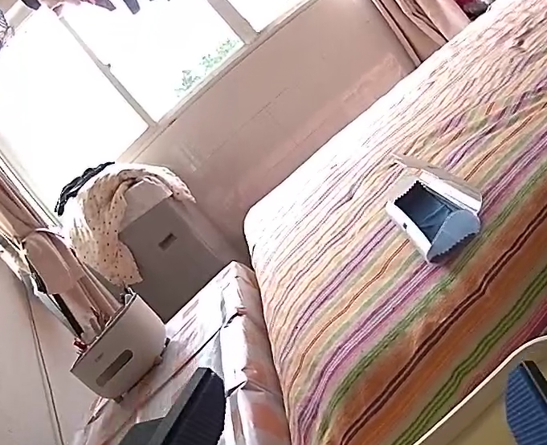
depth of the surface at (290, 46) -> 283 cm.
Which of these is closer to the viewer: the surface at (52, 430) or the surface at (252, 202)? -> The surface at (52, 430).
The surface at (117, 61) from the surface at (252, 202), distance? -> 119 cm.
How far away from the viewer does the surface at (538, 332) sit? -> 31 cm.
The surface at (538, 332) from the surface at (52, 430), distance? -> 137 cm.
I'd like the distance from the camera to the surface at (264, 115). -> 287 cm.
